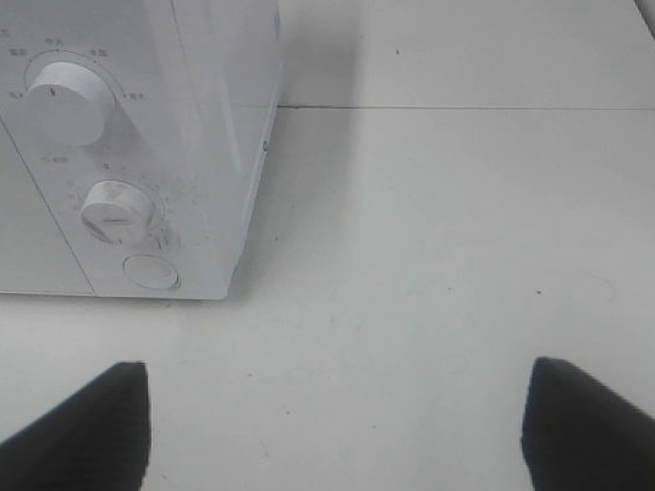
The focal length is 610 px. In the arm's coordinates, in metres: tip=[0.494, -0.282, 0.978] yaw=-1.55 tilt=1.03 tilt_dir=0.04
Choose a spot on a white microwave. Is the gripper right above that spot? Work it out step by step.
White microwave: pixel (113, 100)
Going straight down, the gripper lands: below the image
Gap right in the image ≈ -0.108 m
Gap up in the image ≈ 0.193 m
Image right, in the arm's axes = (cos(yaw), sin(yaw)) = (cos(-1.55), sin(-1.55)) = (0.021, -1.000)
Image up, in the arm's axes = (-sin(yaw), cos(yaw)) = (1.000, 0.021)
Move = gap right × image right + gap up × image up = -0.108 × (0.021, -1.000) + 0.193 × (1.000, 0.021) = (0.191, 0.112) m
Goal = tip + move = (0.494, -0.282) + (0.191, 0.112) = (0.685, -0.170) m
Length of the move = √(0.191² + 0.112²) = 0.221 m
Lined up (within 0.02 m)? 0.221 ≥ 0.02, so no
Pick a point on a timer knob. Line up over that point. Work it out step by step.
Timer knob: pixel (70, 103)
Going straight down, the gripper lands: below the image
Gap right in the image ≈ -0.121 m
Gap up in the image ≈ 0.180 m
Image right, in the arm's axes = (cos(yaw), sin(yaw)) = (cos(-1.55), sin(-1.55)) = (0.021, -1.000)
Image up, in the arm's axes = (-sin(yaw), cos(yaw)) = (1.000, 0.021)
Move = gap right × image right + gap up × image up = -0.121 × (0.021, -1.000) + 0.180 × (1.000, 0.021) = (0.177, 0.125) m
Goal = tip + move = (0.494, -0.282) + (0.177, 0.125) = (0.671, -0.157) m
Length of the move = √(0.177² + 0.125²) = 0.217 m
Lined up already (within 0.02 m)? 0.217 ≥ 0.02, so no
